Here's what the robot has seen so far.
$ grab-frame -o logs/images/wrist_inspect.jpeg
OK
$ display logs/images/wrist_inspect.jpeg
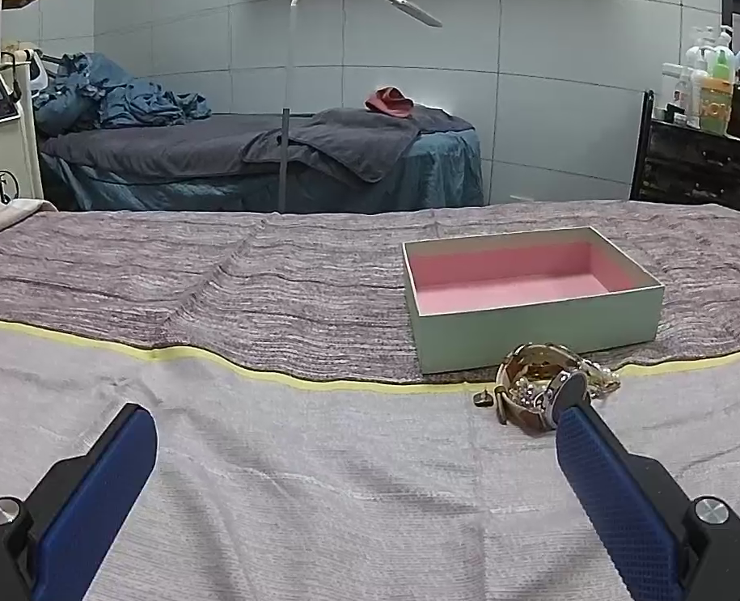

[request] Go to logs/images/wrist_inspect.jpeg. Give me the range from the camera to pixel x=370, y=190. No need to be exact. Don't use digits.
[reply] One hundred nine centimetres
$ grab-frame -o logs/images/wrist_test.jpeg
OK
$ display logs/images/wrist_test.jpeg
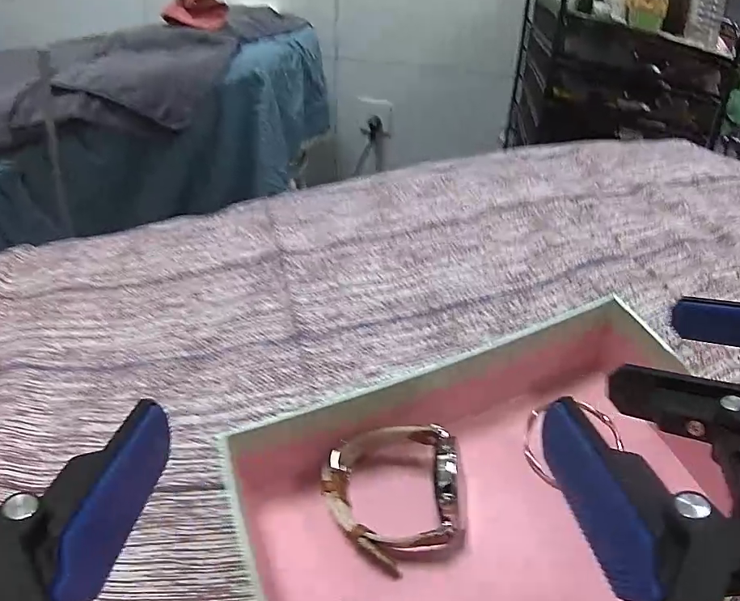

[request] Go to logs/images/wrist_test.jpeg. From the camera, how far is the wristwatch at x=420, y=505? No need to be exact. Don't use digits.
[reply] Twenty-one centimetres
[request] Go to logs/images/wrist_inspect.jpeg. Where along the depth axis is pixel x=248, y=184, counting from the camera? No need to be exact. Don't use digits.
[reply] One hundred eighteen centimetres
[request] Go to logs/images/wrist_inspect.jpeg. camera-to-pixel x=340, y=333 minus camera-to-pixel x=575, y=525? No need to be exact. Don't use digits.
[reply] Twenty centimetres
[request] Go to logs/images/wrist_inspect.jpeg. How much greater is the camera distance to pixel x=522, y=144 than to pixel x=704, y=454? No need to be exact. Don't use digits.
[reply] One hundred thirty centimetres
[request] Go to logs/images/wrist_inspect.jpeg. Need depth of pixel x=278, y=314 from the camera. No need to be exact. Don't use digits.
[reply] Forty-four centimetres
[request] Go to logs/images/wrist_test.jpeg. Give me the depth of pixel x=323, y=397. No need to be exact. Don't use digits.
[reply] Twenty-five centimetres
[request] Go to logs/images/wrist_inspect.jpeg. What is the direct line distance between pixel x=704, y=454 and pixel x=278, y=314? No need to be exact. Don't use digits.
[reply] Thirty-six centimetres
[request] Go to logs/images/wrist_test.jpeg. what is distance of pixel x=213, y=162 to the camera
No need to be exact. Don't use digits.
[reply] Seventy-seven centimetres
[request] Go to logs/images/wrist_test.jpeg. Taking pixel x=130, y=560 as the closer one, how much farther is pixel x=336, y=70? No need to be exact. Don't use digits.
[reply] One hundred eight centimetres
